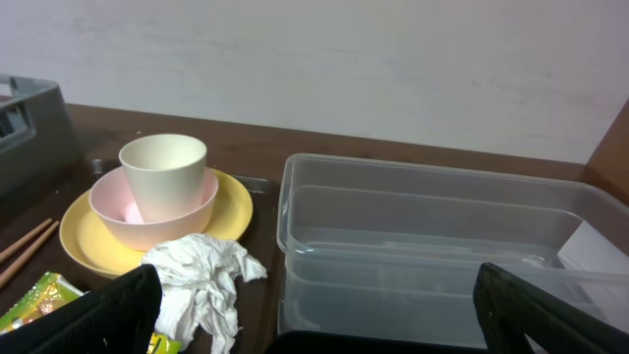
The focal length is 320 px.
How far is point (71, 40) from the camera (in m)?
0.551
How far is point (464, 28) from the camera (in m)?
0.515
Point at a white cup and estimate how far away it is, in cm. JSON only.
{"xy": [162, 158], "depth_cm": 31.6}
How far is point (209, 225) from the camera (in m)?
0.338
